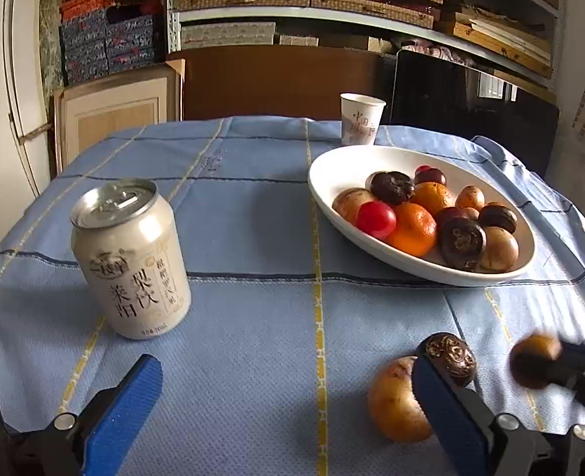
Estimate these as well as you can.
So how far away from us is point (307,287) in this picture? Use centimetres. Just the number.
22.6
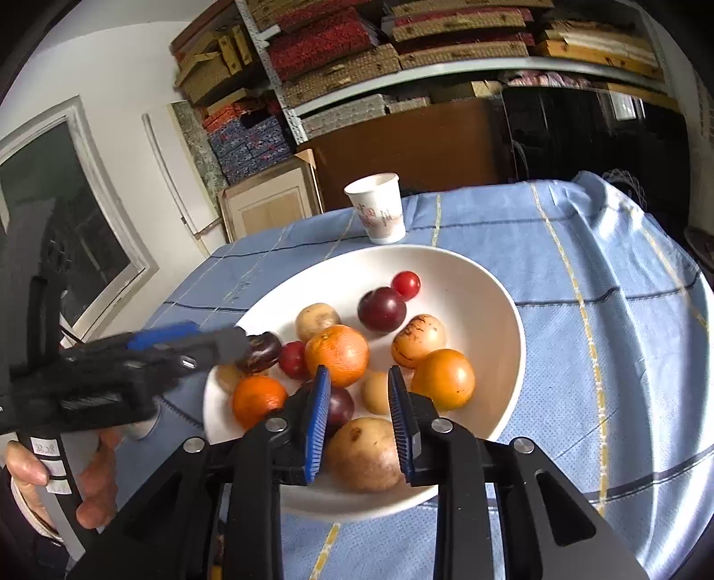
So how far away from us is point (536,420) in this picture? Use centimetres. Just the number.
13.7
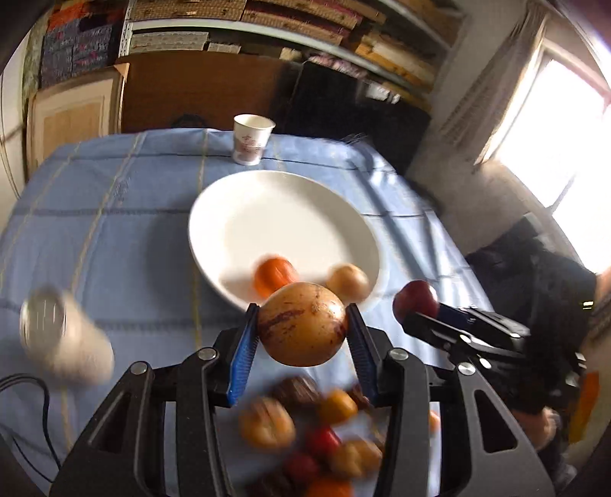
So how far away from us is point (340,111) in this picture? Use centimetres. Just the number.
110.1
